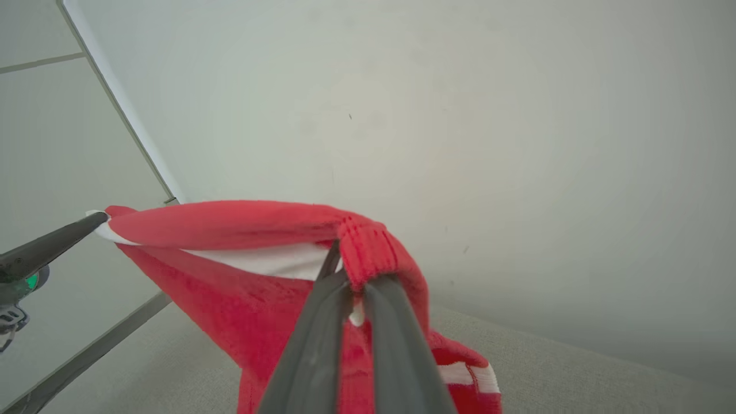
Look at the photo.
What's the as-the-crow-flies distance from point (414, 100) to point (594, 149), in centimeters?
22.2 cm
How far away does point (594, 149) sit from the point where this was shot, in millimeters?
299 mm
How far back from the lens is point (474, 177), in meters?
0.400 m
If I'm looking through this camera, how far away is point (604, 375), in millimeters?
269 mm
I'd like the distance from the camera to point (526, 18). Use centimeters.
28.1 cm
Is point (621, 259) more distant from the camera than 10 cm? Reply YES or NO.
YES
